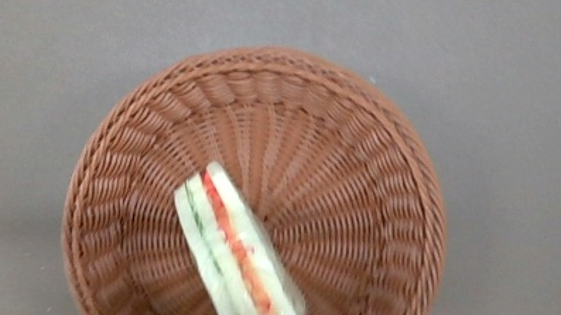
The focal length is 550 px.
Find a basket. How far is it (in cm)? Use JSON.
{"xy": [366, 147], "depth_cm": 43.4}
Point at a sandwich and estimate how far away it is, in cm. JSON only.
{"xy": [236, 262], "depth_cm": 38.4}
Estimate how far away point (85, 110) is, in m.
0.460
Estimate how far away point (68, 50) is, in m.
0.451
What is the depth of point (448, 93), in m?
0.449
